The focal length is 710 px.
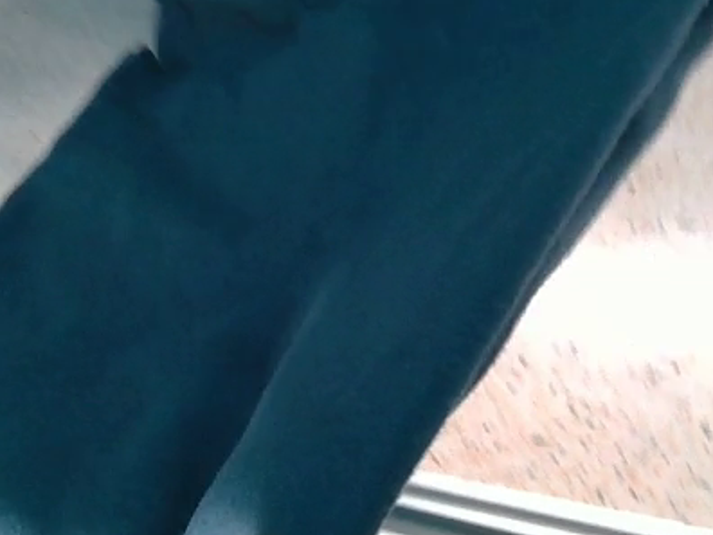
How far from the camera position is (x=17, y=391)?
0.17m

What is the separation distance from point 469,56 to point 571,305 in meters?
0.11

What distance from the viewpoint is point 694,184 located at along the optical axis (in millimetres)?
230

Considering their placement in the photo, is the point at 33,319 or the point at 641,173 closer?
the point at 33,319

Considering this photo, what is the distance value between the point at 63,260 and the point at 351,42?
111 millimetres

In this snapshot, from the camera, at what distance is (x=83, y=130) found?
0.24 m

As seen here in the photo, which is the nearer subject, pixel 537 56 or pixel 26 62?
pixel 537 56

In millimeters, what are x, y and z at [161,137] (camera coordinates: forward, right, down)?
(237, -66, -43)

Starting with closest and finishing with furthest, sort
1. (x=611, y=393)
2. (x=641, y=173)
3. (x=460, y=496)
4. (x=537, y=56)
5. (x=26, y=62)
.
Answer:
(x=537, y=56) → (x=641, y=173) → (x=611, y=393) → (x=460, y=496) → (x=26, y=62)

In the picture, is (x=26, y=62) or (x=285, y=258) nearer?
(x=285, y=258)

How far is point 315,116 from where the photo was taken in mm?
218

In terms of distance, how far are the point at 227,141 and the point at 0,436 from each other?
0.11 metres

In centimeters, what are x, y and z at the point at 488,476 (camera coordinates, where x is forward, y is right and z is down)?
(31.6, 6.0, 9.5)

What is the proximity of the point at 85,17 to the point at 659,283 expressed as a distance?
271mm

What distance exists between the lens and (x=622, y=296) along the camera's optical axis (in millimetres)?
255

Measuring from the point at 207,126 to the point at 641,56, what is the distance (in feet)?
0.43

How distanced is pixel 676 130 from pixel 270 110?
0.13 m

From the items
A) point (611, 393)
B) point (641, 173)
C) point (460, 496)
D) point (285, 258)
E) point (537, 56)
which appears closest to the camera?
point (537, 56)

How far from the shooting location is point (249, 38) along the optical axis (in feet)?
0.85

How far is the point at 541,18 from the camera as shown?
0.19m

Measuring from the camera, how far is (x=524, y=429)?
297 millimetres

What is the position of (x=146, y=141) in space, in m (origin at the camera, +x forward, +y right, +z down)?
(0.236, -0.070, -0.042)

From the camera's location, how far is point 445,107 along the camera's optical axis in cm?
18.9
